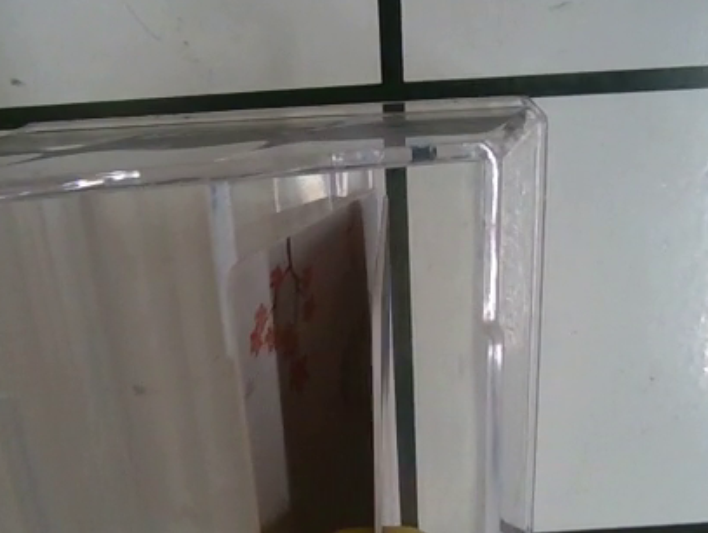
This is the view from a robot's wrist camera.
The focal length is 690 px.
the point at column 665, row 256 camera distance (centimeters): 13.5
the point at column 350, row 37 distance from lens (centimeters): 12.4
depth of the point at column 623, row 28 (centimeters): 12.3
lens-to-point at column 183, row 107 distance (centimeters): 12.7
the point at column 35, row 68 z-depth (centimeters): 12.5
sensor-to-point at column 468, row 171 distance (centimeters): 12.9
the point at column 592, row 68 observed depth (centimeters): 12.5
